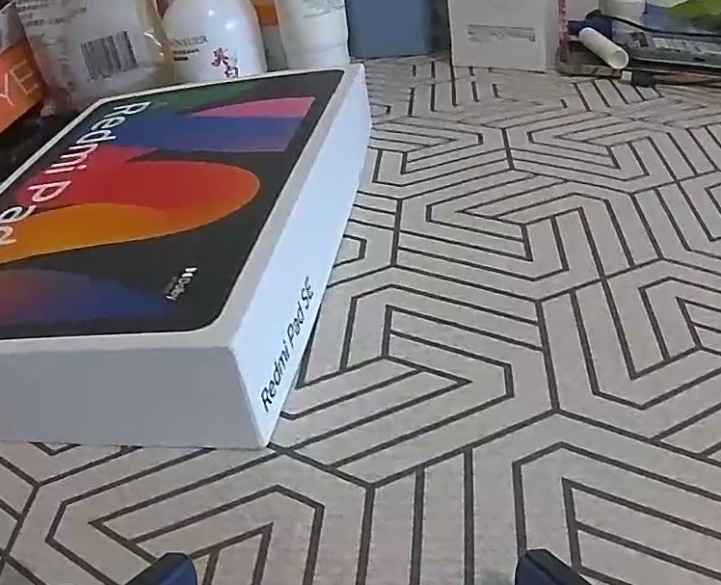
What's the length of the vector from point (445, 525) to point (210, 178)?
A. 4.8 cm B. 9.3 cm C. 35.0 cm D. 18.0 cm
D. 18.0 cm
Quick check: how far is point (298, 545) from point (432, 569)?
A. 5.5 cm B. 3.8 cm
B. 3.8 cm
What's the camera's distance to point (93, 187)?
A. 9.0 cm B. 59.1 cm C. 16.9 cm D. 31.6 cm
D. 31.6 cm
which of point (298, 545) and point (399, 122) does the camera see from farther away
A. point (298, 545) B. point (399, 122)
B. point (399, 122)
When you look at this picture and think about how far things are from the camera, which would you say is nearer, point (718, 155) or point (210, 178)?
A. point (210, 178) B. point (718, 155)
A. point (210, 178)
